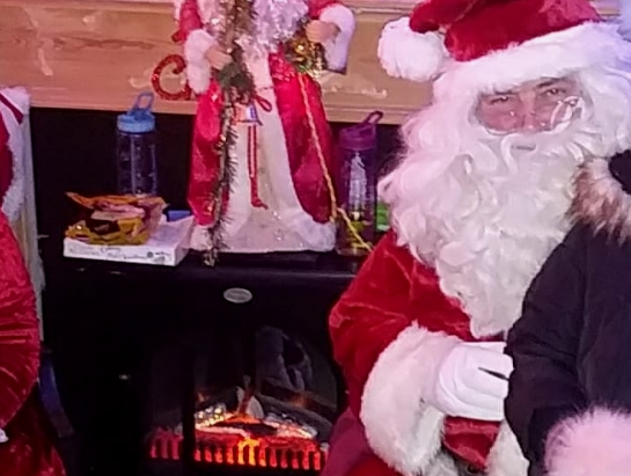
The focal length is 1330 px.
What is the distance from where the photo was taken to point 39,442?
2.18 meters

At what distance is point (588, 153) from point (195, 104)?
122 centimetres

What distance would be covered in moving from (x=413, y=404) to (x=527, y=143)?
1.34 feet

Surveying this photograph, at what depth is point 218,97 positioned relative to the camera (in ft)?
8.60

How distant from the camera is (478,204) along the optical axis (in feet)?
6.27

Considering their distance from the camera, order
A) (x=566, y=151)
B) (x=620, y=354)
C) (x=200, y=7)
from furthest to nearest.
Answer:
(x=200, y=7), (x=566, y=151), (x=620, y=354)

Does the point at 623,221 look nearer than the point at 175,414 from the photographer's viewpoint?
Yes

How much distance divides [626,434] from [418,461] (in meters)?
0.55

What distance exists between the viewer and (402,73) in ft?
6.86

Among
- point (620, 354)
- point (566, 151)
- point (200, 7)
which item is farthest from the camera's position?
point (200, 7)

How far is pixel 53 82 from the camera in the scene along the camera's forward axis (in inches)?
113

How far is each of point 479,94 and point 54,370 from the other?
1.20 m

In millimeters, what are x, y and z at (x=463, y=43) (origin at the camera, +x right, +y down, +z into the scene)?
(218, -284, 1981)

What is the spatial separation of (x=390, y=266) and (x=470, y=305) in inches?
7.6

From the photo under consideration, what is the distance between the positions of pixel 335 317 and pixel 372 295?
0.08m

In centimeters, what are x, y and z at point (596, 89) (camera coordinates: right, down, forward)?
(40, -21, 189)

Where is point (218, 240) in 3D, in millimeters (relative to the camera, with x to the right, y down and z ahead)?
(-192, 5, 2650)

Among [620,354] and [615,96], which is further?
[615,96]

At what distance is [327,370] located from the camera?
112 inches

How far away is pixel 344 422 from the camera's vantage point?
90.8 inches

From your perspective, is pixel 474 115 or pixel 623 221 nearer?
pixel 623 221

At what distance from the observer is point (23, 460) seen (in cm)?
210

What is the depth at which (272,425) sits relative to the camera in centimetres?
291
